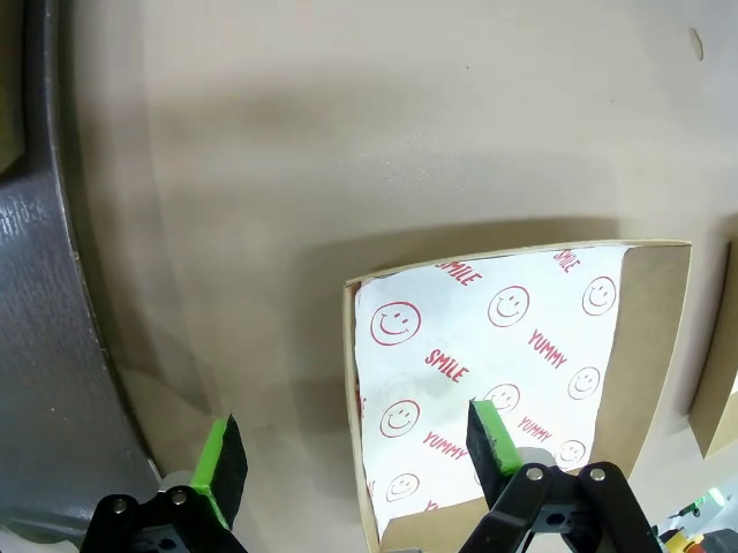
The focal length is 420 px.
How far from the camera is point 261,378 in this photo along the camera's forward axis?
0.516 feet

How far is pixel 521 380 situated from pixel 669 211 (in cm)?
10.9

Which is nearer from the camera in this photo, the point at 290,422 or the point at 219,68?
the point at 219,68

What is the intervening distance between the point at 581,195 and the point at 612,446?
0.131 meters

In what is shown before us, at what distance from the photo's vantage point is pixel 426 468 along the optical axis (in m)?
0.181

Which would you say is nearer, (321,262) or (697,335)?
(321,262)

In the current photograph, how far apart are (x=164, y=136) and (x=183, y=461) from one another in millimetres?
137

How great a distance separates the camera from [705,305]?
0.181m

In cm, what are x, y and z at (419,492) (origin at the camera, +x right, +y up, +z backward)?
(2.8, -10.1, -18.4)

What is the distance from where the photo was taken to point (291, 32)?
11.9cm

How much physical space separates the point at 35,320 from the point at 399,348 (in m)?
0.147

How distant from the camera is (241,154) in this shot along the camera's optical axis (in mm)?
130

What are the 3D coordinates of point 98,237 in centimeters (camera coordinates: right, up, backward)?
(-9.5, 1.7, -13.0)

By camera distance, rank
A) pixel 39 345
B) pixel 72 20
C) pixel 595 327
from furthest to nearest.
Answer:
pixel 595 327
pixel 39 345
pixel 72 20

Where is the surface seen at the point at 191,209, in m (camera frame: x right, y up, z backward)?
(-0.058, 0.026, -0.133)

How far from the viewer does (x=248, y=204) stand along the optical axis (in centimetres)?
13.6

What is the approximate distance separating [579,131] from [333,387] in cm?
14.2

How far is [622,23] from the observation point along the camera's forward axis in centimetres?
12.8

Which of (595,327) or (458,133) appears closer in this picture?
(458,133)

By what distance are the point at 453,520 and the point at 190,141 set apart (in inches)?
8.11

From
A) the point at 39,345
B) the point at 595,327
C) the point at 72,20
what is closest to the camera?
the point at 72,20

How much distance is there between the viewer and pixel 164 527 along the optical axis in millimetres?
78

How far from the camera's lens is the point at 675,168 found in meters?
0.153
